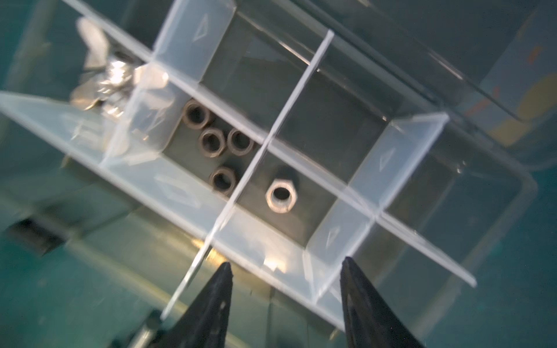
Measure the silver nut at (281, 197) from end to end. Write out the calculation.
Physical size ≈ 2.6 cm
Endpoints: (281, 179), (281, 213)
Apparent size = 213 - 179 = 34 px
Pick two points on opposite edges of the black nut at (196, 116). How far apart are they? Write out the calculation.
Physical size ≈ 2.2 cm
Endpoints: (185, 105), (206, 126)
Apparent size = √((206 - 185)² + (126 - 105)²) = 30 px
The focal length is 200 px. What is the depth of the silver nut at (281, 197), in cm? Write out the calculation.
Depth = focal length × physical size / apparent size = 200 × 2.6 / 34 = 15.3 cm
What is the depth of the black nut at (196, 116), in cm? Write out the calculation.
Depth = focal length × physical size / apparent size = 200 × 2.2 / 30 = 14.7 cm
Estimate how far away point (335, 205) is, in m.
0.159
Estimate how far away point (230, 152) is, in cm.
16.2
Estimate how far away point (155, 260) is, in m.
0.154
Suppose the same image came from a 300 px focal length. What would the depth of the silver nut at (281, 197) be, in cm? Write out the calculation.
Depth = focal length × physical size / apparent size = 300 × 2.6 / 34 = 22.9 cm
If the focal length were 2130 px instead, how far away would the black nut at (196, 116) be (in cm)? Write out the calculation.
Depth = focal length × physical size / apparent size = 2130 × 2.2 / 30 = 156.2 cm
